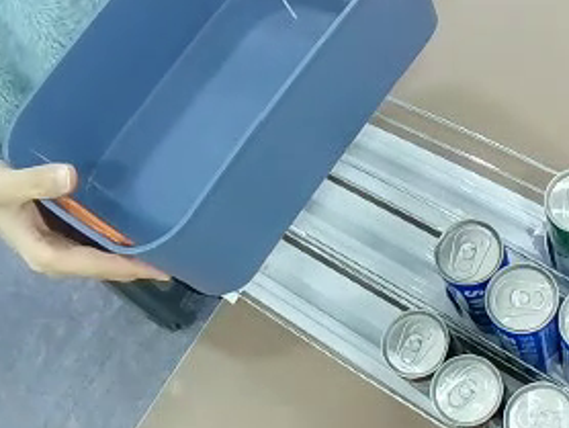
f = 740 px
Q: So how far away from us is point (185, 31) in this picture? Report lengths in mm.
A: 589 mm
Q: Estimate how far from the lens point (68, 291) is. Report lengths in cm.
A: 199.5 cm
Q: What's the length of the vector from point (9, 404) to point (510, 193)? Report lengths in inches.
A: 65.9 in
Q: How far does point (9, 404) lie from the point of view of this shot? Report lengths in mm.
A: 1913 mm
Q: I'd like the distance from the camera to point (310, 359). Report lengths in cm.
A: 68.1 cm
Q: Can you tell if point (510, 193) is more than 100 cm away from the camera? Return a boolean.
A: false
